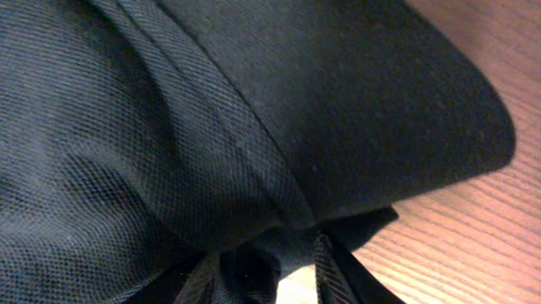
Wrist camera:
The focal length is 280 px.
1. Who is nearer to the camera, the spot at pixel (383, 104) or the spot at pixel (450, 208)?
spot at pixel (383, 104)
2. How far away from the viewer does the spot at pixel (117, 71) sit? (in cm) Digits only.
8.4
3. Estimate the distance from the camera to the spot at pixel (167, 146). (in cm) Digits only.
8.7
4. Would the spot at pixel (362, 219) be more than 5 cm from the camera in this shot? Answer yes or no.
Yes.
